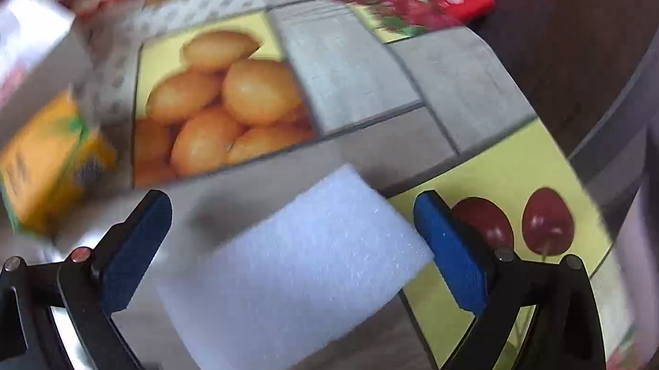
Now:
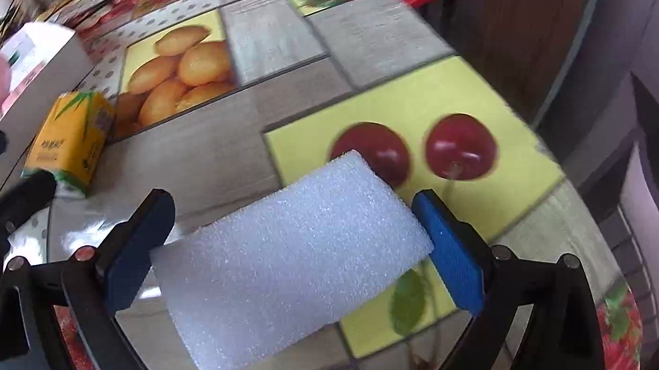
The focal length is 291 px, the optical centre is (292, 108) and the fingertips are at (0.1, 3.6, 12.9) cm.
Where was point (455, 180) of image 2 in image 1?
[546, 256]
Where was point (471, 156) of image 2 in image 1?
[556, 231]
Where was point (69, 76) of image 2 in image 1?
[64, 80]
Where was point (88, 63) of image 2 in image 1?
[87, 61]
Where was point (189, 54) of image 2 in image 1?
[236, 73]
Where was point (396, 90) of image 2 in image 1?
[496, 157]
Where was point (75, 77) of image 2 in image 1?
[71, 78]
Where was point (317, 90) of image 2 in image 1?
[420, 151]
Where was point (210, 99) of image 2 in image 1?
[280, 149]
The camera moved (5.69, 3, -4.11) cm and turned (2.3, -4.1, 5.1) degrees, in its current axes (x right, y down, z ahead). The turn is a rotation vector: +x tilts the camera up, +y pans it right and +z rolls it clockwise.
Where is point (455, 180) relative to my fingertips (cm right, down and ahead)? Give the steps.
In image 1: (546, 256)
Lens distortion: too large to triangulate
Depth by eye ~ 11.2 cm
Right of the camera ~ 7.3 cm
Down from the camera ~ 3.2 cm
Offset = (right, down, depth) - fingertips = (7.3, 3.2, 11.2) - (0.1, 3.6, 12.9) = (7.2, -0.4, -1.7) cm
Between the fingers? no
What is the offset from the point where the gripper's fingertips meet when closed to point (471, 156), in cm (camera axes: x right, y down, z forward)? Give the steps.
In image 1: (556, 231)
Lens distortion: too large to triangulate
Depth by eye ~ 11.7 cm
Right of the camera ~ 8.5 cm
Down from the camera ~ 2.3 cm
Offset = (right, down, depth) - fingertips = (8.5, 2.3, 11.7) - (0.1, 3.6, 12.9) = (8.4, -1.3, -1.2) cm
Between the fingers? no
